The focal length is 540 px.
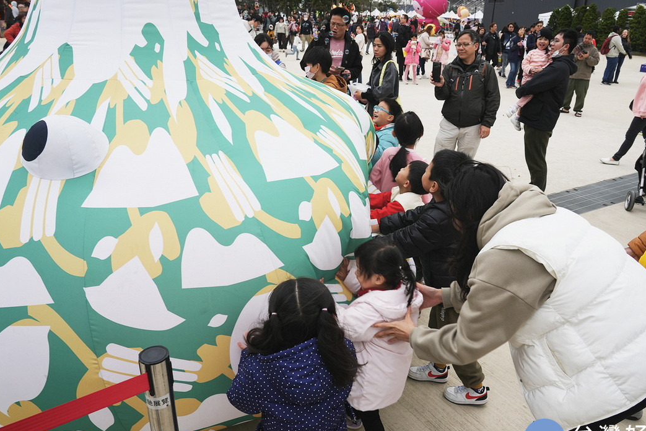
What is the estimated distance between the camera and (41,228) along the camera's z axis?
2.10m

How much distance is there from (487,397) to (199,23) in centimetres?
268

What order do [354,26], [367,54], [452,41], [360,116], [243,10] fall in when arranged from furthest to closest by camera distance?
[243,10]
[452,41]
[367,54]
[354,26]
[360,116]

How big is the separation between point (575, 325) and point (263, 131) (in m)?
1.62

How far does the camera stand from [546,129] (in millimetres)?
5804

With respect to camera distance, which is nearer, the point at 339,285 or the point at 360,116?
the point at 339,285

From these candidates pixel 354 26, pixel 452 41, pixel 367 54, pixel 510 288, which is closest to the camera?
pixel 510 288

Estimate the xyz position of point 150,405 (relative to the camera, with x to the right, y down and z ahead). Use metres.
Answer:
(-0.60, 0.66, 1.86)

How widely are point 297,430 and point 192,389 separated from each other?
1.57 ft

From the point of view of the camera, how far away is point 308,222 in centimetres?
243

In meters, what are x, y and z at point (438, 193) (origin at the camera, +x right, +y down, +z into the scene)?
(0.63, -0.12, 2.89)

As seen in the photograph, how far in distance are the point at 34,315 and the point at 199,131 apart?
1.02 metres

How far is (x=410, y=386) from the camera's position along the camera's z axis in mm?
3321

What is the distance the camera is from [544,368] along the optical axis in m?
1.90

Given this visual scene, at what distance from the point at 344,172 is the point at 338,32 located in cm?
495

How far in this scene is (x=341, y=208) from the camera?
261cm

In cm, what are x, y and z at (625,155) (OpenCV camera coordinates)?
(497, -99, 865)

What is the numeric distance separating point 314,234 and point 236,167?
46 centimetres

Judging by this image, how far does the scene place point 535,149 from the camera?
5958 millimetres

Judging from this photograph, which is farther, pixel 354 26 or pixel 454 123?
pixel 354 26

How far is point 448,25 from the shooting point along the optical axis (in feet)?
141

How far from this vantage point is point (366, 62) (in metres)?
20.7

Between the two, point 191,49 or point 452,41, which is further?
point 452,41
